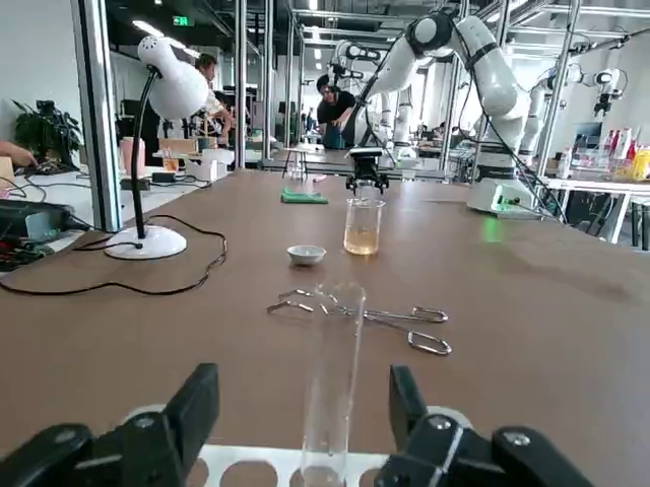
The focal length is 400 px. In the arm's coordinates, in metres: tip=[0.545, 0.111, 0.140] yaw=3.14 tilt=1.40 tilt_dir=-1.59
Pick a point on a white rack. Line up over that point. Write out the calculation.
White rack: at (254, 468)
Where the gripper would land: (305, 376)
Gap right in the image ≈ -0.020 m
Gap up in the image ≈ -0.003 m
Image right, in the arm's axes = (cos(yaw), sin(yaw)) = (cos(3.14), sin(3.14)) = (-1.000, 0.002)
Image up, in the arm's axes = (-sin(yaw), cos(yaw)) = (-0.002, -1.000)
Move = gap right · image right + gap up · image up = -0.020 · (-1.000, 0.002) + (-0.003) · (-0.002, -1.000) = (0.020, 0.003) m
Target = tip + move = (0.545, 0.111) + (0.020, 0.003) = (0.565, 0.114) m
Length of the move = √(0.020² + 0.003²) = 0.02022 m
Lined up before the move (within 0.02 m)? 0.02022 ≥ 0.02, so no
